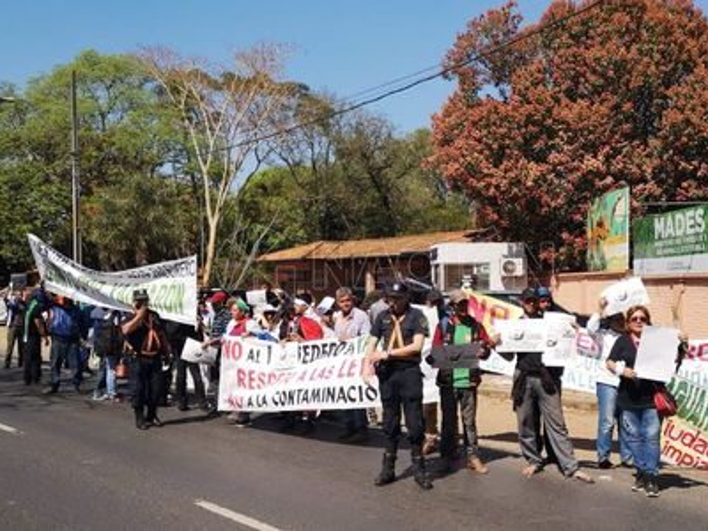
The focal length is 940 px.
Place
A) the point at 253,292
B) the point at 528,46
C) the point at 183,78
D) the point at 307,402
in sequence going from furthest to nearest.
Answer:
the point at 183,78 > the point at 528,46 > the point at 253,292 > the point at 307,402

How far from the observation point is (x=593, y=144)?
25.1 m

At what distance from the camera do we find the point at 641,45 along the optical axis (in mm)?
25277

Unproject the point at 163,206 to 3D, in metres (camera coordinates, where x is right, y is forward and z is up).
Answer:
(-8.64, 42.96, 2.70)

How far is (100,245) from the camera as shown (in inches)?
1706

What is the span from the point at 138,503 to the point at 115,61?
4673 centimetres

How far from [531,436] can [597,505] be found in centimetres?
135

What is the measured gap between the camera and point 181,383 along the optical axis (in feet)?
43.5

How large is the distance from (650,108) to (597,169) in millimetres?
2848

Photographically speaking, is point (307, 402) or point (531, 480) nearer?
point (531, 480)

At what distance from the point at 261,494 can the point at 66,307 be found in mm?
7987

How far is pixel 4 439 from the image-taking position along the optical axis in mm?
10346

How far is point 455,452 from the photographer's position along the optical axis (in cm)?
921

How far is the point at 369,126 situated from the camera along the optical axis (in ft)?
163

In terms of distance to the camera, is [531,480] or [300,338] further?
[300,338]

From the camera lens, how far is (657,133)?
25.5 metres

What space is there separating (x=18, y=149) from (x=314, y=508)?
44.8 metres

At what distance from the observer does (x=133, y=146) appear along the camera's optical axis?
47946 mm

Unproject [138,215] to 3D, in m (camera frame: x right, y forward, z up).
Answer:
(-9.44, 41.54, 2.22)

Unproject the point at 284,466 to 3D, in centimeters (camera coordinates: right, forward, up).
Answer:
(-68, 911, -195)

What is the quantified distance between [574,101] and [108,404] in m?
17.2

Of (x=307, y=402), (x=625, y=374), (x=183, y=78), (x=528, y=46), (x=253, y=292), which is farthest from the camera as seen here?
(x=183, y=78)

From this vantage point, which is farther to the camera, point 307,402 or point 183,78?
point 183,78
